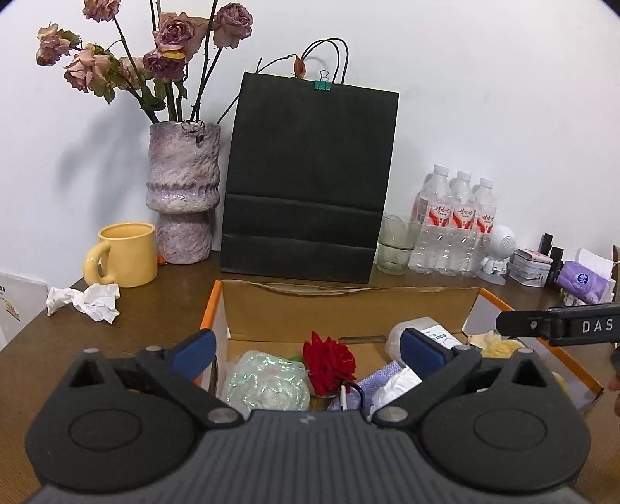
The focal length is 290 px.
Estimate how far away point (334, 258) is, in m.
0.476
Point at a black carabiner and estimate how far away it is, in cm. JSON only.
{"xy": [355, 394], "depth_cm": 20.7}
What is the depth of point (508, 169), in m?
0.557
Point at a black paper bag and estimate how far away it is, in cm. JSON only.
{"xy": [310, 178], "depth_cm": 43.5}
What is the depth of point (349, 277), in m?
0.490
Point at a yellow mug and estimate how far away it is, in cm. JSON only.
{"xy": [124, 254], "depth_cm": 34.8}
